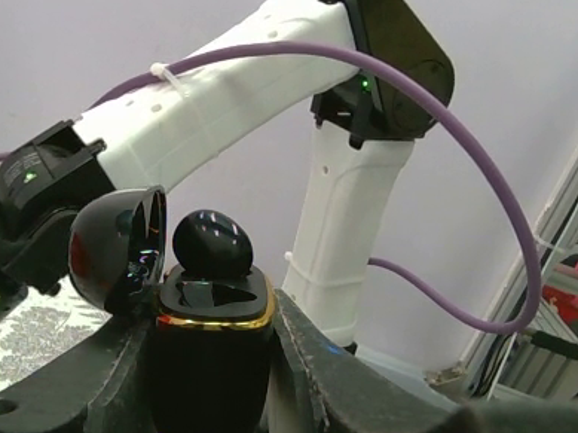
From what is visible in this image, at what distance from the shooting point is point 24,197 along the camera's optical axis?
30.8cm

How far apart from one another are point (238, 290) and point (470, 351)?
786 mm

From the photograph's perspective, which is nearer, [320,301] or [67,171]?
[67,171]

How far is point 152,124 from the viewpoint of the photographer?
0.33 metres

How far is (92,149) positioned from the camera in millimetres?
321

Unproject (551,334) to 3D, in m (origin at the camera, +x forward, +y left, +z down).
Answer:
(1.096, -0.467, 0.211)

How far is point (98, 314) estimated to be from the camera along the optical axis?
69.2 centimetres

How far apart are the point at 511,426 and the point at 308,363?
6.1 centimetres

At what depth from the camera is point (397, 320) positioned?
86.0 cm

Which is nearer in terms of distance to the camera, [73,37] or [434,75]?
[434,75]

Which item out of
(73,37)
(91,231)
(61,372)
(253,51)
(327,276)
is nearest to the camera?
(61,372)

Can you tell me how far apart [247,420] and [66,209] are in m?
0.23

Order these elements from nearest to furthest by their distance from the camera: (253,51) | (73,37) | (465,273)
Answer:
(253,51) < (73,37) < (465,273)

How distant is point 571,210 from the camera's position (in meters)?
0.76

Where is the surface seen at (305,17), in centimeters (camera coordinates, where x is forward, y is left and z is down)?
(36.1, -0.9, -12.1)

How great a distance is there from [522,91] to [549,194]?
0.14 metres

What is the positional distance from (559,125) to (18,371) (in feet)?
2.27

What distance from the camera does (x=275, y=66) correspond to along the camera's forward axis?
36.2cm

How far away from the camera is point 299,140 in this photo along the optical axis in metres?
0.79

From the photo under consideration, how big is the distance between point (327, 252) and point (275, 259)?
0.38 m

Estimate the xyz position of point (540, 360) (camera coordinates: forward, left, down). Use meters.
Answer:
(1.108, -0.453, 0.263)

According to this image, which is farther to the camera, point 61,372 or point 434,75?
point 434,75

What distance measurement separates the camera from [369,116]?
16.39 inches
